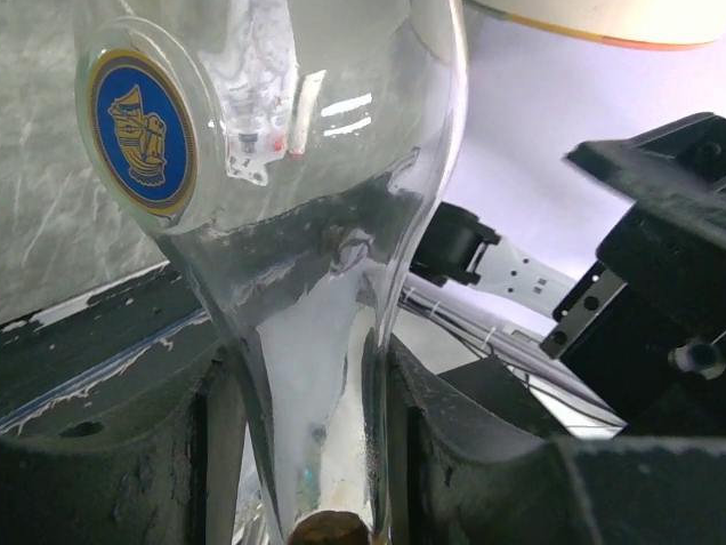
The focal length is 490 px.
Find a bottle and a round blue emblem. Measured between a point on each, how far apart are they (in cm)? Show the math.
Bottle: pixel (273, 105), depth ≈ 9.7 cm
Round blue emblem: pixel (138, 113), depth ≈ 9.6 cm
Offset in the image plane ≈ 2.6 cm
Depth offset = 9.7 - 9.6 = 0.1 cm
Total distance = √(offset in the image plane² + depth offset²) = √(2.6² + 0.1²) = 2.6 cm
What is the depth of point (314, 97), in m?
0.098
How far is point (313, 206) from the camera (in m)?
0.107
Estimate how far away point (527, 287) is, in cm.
52.7
